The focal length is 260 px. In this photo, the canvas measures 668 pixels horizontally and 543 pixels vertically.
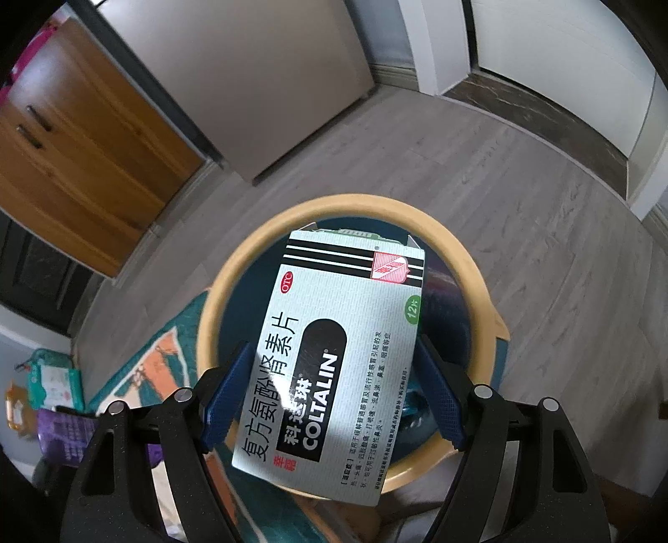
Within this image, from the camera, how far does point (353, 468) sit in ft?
0.28

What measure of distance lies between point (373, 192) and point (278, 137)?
0.33 meters

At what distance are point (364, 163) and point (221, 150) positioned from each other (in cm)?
38.0

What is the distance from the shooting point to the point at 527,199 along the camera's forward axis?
43.1 cm

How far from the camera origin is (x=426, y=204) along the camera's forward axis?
20.11 inches

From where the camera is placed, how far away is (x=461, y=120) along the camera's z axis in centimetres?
57.5

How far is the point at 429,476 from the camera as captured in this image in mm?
306

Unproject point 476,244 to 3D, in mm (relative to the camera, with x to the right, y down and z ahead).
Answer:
(275, -61, 441)

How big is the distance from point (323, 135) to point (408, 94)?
13.44 inches

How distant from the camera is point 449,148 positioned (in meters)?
0.55

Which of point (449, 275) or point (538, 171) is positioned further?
point (538, 171)

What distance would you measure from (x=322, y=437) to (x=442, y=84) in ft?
3.15

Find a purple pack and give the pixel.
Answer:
[62, 435]

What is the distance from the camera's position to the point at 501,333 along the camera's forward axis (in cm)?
14.7

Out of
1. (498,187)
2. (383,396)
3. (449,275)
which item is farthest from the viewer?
(498,187)

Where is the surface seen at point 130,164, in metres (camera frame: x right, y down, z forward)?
(-0.657, -0.360, 0.571)

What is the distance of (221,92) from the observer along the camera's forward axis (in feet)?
1.50

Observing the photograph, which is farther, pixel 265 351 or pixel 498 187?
pixel 498 187
